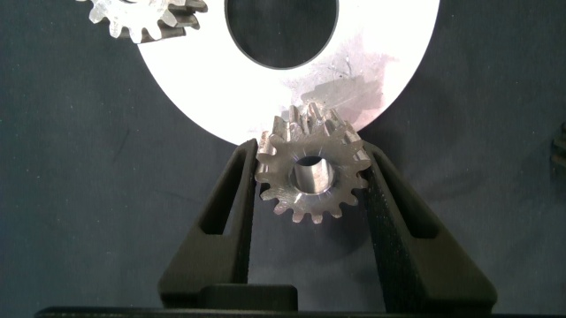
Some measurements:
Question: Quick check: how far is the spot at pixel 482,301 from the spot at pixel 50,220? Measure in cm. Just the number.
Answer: 23.1

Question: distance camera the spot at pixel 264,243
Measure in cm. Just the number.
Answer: 19.1

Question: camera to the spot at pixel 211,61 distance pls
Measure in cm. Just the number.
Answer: 13.8

